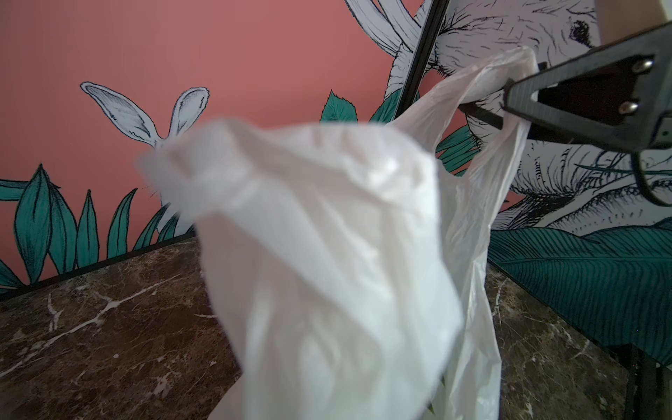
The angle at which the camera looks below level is 40°.
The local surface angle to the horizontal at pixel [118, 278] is 0°.
